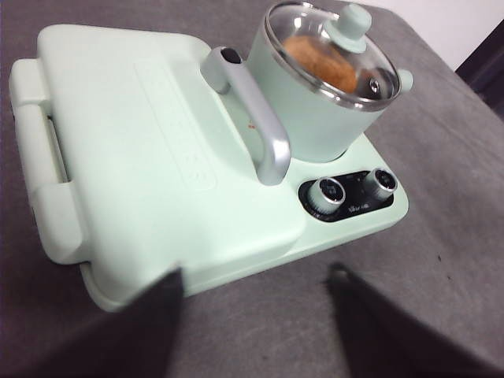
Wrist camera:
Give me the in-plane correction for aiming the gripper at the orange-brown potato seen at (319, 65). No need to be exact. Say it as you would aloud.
right by six centimetres, up by six centimetres

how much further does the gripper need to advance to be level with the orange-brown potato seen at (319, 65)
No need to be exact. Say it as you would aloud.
twenty-nine centimetres

